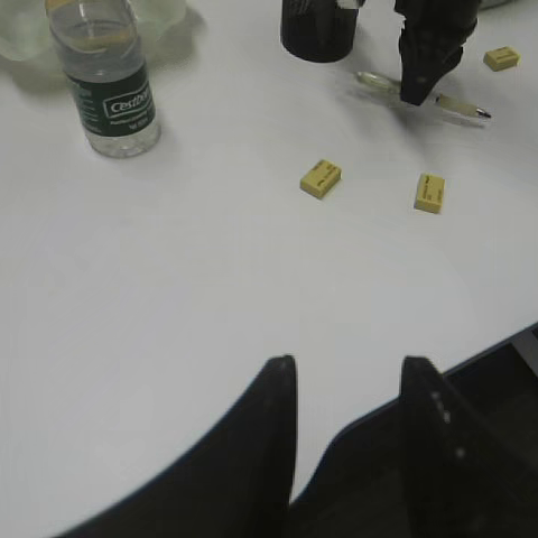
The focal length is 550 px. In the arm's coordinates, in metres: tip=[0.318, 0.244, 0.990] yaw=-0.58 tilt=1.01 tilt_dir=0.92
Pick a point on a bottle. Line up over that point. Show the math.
Bottle: pixel (94, 34)
Going straight down, the gripper lands: below the picture
Gap right in the picture ≈ -0.156 m
Gap up in the picture ≈ 0.296 m
Picture right, in the arm's axes = (cos(yaw), sin(yaw)) = (cos(-0.58), sin(-0.58)) = (0.836, -0.548)
Picture up, in the arm's axes = (-sin(yaw), cos(yaw)) = (0.548, 0.836)
Move = gap right × picture right + gap up × picture up = -0.156 × (0.836, -0.548) + 0.296 × (0.548, 0.836) = (0.032, 0.333) m
Goal = tip + move = (0.318, 0.244) + (0.032, 0.333) = (0.350, 0.577) m
Distance to move = √(0.032² + 0.333²) = 0.335 m
Lined up before the move (within 0.02 m)? 0.335 ≥ 0.02, so no
